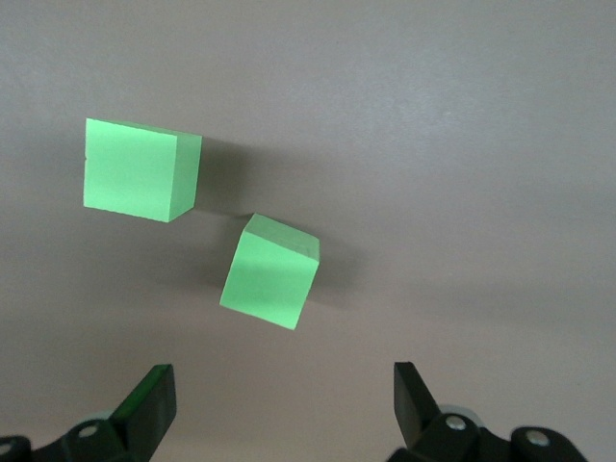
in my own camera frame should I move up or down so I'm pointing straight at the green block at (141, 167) up
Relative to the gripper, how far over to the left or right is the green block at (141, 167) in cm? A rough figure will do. 10 centimeters to the left
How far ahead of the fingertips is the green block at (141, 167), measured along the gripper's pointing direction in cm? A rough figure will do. about 10 centimeters
